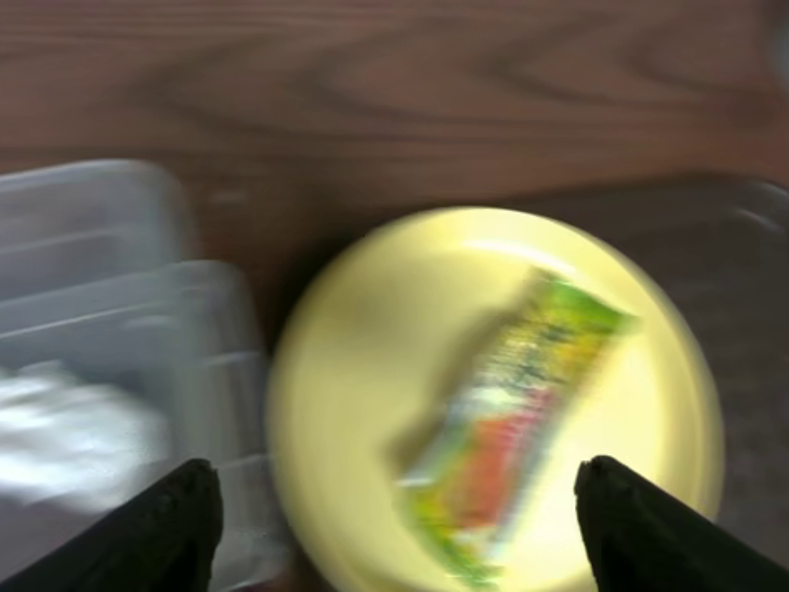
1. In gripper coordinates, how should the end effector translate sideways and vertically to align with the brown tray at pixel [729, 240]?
right 18.2 cm, then down 2.7 cm
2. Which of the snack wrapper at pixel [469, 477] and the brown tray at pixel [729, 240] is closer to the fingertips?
snack wrapper
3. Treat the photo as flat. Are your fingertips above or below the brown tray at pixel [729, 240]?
below
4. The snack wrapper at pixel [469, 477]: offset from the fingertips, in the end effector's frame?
right 3.2 cm, then down 10.0 cm, then forward 10.3 cm
